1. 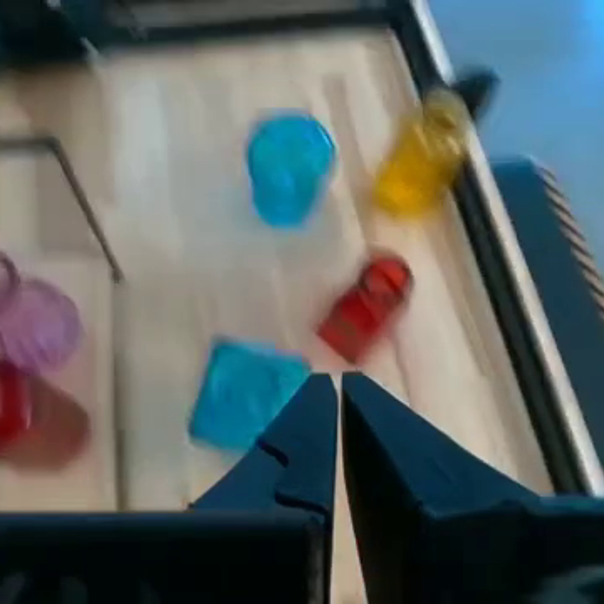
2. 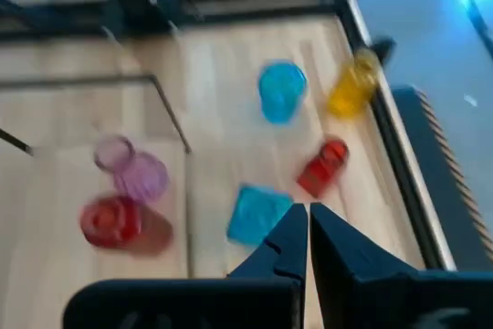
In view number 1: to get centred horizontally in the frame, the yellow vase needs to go left.
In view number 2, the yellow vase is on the right.
